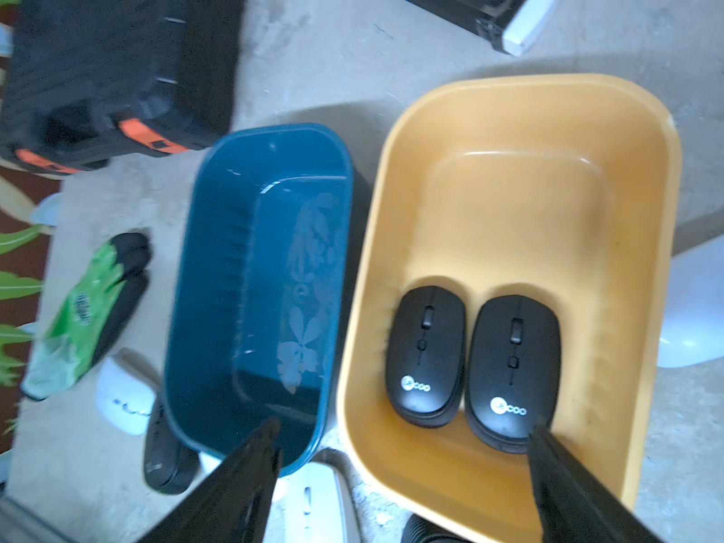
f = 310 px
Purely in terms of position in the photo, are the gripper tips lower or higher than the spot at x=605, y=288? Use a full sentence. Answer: The gripper tips are lower in the photo.
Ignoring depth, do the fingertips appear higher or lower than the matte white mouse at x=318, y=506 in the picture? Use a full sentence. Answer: The fingertips are higher in the picture.
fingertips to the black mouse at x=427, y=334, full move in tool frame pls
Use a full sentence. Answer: Using the gripper's own axes, the move from the fingertips to the black mouse at x=427, y=334 is 2.1 centimeters right, 5.0 centimeters down and 11.7 centimeters forward.
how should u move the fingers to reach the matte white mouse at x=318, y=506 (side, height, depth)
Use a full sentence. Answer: The TCP reaches the matte white mouse at x=318, y=506 after a tool-frame translation of 6.3 centimeters left, 17.9 centimeters down and 7.7 centimeters forward.
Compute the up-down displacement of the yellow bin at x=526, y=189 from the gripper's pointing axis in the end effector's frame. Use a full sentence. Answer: On the wrist cam picture, the yellow bin at x=526, y=189 is away from where the fingers aim, vertically, by 3.6 centimeters up.
